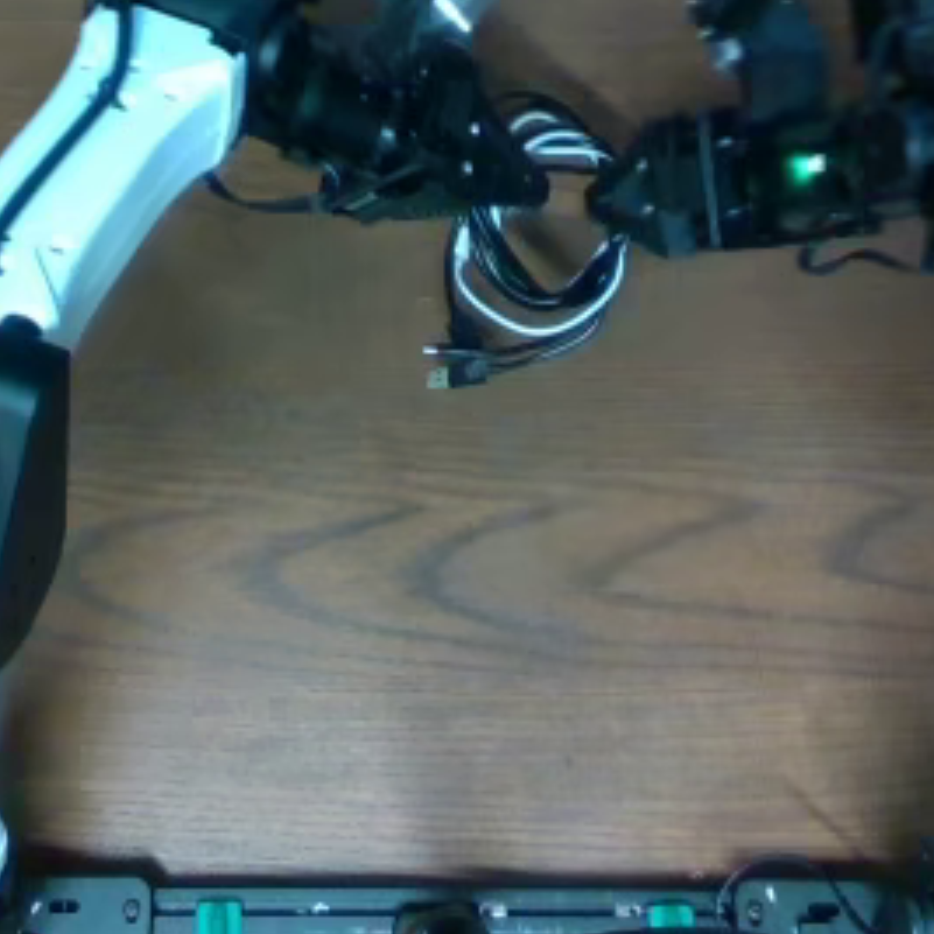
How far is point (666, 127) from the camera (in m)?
0.737
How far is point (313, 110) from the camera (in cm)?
72.8
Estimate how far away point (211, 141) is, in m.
0.624
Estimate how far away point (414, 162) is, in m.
0.727
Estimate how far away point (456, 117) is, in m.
0.762
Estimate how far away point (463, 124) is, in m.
0.767
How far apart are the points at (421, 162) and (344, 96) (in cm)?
4.8
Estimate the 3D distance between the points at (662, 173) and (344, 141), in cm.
14.8
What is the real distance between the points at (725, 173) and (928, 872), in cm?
32.3
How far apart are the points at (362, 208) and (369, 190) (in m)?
0.022
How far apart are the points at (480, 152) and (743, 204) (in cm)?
13.8
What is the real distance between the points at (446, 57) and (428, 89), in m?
0.016
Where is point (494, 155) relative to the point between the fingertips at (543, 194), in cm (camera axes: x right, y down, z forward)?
-2.6, -1.9, -0.7
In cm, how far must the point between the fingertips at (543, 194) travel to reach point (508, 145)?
3.6
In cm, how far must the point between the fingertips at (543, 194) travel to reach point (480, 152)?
3.9
